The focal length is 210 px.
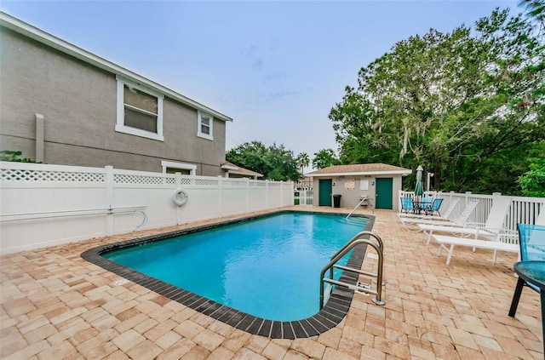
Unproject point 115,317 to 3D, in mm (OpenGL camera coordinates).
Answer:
(-1738, -1517, -2295)

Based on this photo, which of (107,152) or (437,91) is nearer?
(107,152)

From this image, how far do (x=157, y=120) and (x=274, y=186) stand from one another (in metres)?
7.76

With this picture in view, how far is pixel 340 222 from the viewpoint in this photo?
10.0 meters

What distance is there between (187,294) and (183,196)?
209 inches

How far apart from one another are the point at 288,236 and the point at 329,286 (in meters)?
4.27

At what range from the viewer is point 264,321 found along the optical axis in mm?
2271

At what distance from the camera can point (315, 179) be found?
15570mm

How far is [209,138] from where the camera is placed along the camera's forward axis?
37.2ft

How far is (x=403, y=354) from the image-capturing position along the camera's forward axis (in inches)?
70.9

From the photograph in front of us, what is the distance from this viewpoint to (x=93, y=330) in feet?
6.81

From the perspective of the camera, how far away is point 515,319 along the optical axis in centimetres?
230

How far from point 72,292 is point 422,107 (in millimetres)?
18778

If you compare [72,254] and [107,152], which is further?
[107,152]

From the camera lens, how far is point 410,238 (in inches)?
235

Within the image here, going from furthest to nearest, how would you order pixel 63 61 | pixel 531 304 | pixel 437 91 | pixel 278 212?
1. pixel 437 91
2. pixel 278 212
3. pixel 63 61
4. pixel 531 304

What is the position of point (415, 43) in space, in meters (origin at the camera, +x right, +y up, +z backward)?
(10.39, 9.93, -15.12)

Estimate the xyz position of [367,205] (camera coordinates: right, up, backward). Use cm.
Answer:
(625, -168, -1366)

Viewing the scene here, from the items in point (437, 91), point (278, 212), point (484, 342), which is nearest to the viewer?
point (484, 342)

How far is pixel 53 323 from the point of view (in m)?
2.17

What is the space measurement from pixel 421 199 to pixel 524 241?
8743 millimetres

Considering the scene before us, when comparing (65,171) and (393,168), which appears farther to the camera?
(393,168)

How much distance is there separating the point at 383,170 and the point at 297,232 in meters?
8.17
